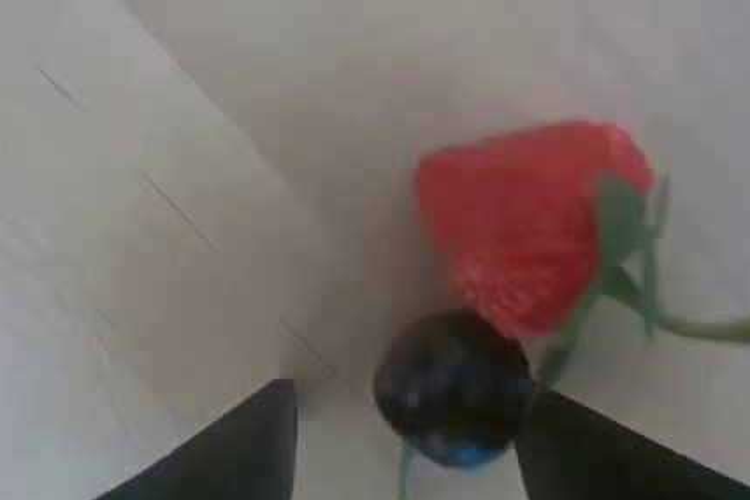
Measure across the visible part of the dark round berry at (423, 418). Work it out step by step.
Real size ≈ 2.1 cm
Edge pixels: (374, 382), (483, 462)
Size in pixels = sqrt((483 - 374)^2 + (462 - 382)^2) = 135 px
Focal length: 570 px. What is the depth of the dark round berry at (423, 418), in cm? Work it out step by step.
Depth = focal length * real size / size in pixels = 570 * 2.1 / 135 = 8.9 cm
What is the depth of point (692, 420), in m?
0.11
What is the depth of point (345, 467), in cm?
11.3
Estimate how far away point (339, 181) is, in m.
0.10
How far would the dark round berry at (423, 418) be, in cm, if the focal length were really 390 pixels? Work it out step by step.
Depth = focal length * real size / size in pixels = 390 * 2.1 / 135 = 6.1 cm
